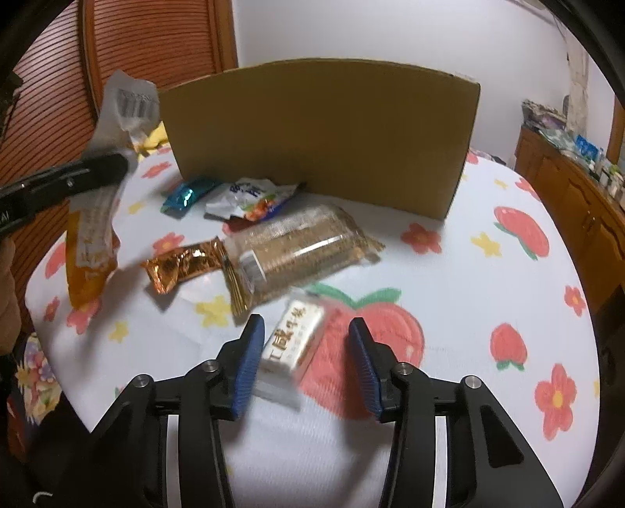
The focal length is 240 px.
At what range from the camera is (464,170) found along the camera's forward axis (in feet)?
0.82

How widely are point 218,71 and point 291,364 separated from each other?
1.36 m

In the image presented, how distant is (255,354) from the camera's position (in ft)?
0.32

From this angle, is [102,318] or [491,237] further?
[491,237]

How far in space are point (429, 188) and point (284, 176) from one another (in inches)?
5.05

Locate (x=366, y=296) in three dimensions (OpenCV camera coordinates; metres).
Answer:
(0.036, 0.023, 0.142)

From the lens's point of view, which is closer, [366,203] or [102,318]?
[102,318]

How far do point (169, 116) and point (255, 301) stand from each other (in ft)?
0.73

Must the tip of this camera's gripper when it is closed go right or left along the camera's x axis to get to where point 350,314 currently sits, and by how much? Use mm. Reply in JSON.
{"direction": "right", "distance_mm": 24}

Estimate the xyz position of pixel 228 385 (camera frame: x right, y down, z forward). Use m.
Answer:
(-0.026, 0.042, 0.068)

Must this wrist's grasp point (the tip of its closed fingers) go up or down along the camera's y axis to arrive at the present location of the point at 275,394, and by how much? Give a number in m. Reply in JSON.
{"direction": "down", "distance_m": 0.030}

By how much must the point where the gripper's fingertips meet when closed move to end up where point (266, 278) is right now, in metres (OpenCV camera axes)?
(-0.024, -0.025, 0.004)

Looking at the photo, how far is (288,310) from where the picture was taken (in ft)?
0.40

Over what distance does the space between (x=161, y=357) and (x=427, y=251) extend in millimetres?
196

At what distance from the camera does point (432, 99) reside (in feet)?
0.38

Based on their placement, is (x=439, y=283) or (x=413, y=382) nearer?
(x=413, y=382)

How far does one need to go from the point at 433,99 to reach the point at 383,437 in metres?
0.20

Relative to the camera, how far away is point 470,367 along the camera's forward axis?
10.0 cm

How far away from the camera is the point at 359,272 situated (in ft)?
0.51

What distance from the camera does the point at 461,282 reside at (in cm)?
14.1

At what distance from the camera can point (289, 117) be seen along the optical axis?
16.6 centimetres

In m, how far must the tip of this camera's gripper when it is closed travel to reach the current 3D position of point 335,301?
0.02

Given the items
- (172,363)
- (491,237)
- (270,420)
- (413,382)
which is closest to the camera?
(413,382)

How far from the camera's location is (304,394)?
0.10 meters

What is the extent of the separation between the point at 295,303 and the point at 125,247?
0.615 feet

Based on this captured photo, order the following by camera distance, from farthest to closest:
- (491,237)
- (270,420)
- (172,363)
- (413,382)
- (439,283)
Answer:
(491,237), (439,283), (172,363), (270,420), (413,382)

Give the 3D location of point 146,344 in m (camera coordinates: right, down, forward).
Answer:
(-0.105, 0.056, 0.125)
